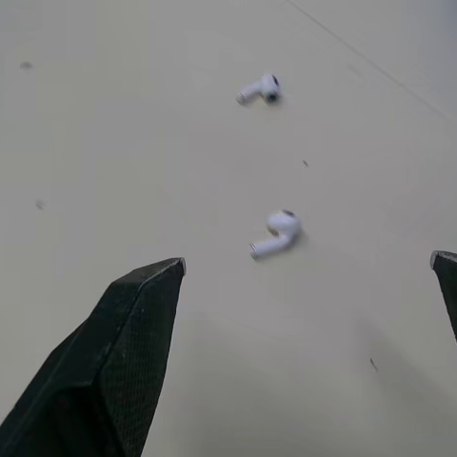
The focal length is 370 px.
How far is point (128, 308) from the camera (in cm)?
6.8
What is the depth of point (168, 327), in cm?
8.9
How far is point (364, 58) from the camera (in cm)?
30.6
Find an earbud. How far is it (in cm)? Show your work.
Location: (284, 226)
Opposite edges: (264, 256), (292, 212)
Apparent size = sqrt((292 - 264)^2 + (256 - 212)^2) = 52 px
Real size ≈ 2.8 cm
Depth = focal length * real size / apparent size = 370 * 2.8 / 52 = 19.9 cm
